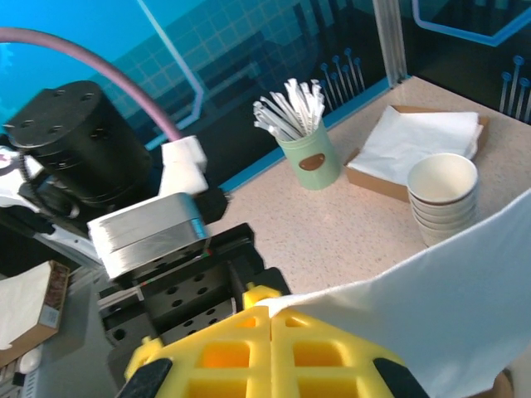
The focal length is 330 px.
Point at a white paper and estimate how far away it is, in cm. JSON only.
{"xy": [449, 308], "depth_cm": 12.0}
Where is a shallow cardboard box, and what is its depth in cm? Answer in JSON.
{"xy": [46, 327], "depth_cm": 80.9}
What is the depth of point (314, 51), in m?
0.815
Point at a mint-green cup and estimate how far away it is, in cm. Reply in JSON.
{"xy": [312, 157], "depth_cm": 69.3}
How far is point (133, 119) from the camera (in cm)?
75.0
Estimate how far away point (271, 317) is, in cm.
8.1
